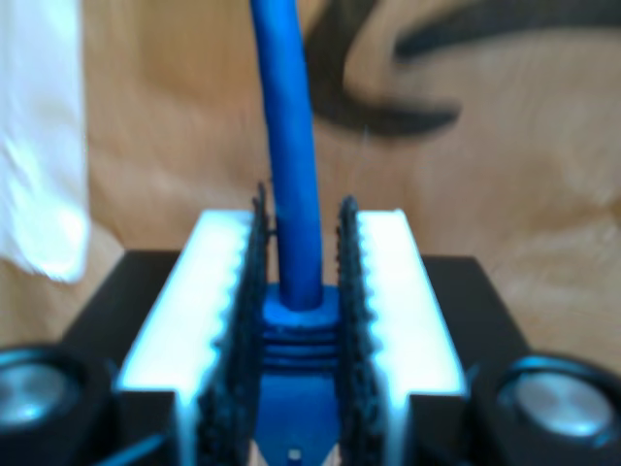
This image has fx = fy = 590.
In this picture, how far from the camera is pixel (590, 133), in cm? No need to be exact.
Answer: 20
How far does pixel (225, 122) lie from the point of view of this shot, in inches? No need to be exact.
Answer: 8
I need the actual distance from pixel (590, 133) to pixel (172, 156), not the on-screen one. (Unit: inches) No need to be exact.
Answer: 6
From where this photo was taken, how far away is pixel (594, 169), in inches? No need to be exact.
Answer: 8
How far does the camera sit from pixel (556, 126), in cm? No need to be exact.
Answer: 20
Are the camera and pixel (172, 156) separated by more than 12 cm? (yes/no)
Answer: Yes.
